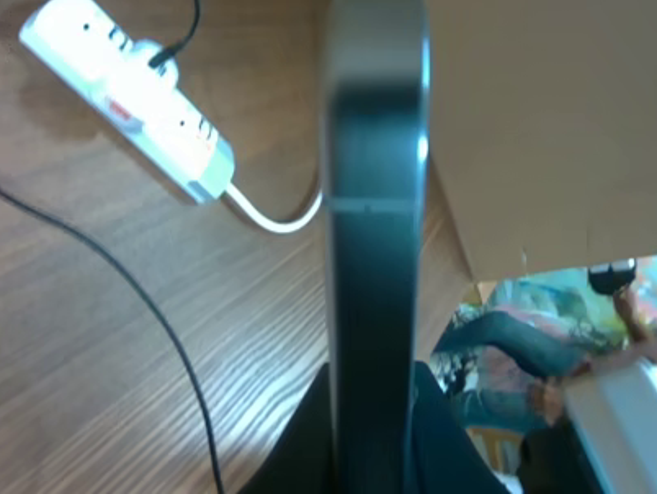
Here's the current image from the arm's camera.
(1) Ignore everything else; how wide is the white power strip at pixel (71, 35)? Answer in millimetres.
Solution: ~64 millimetres
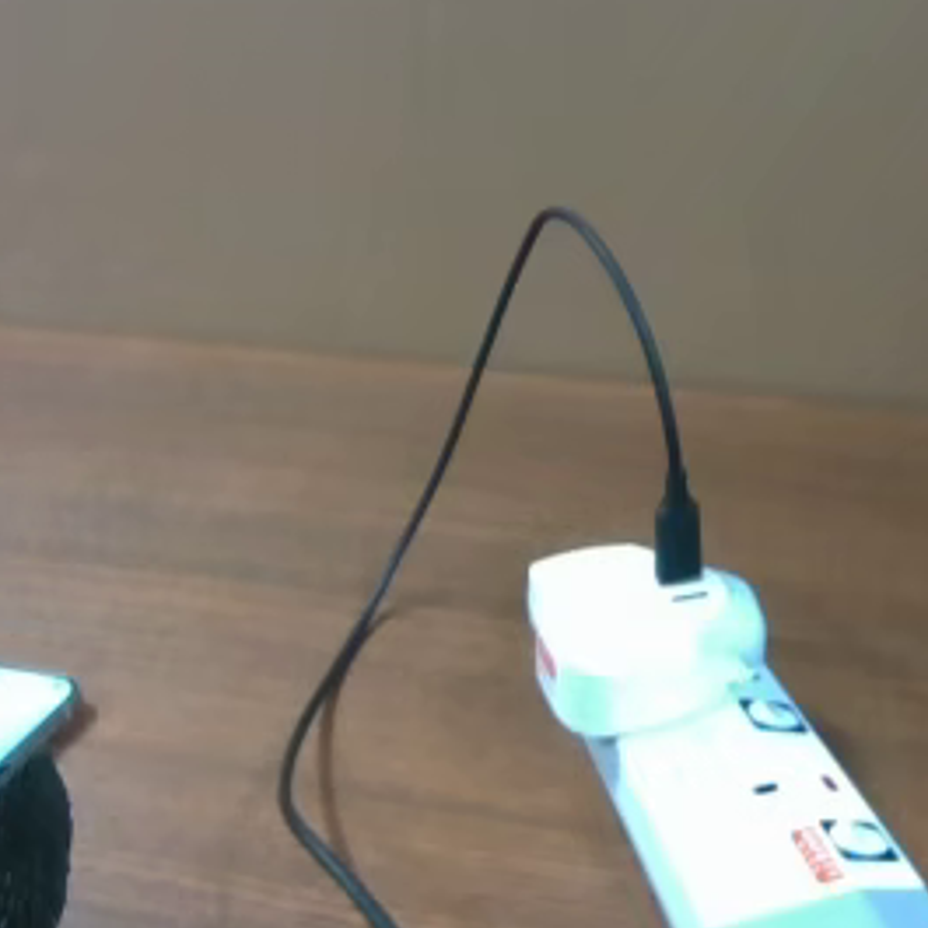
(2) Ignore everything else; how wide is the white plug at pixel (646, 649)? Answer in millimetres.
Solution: ~70 millimetres
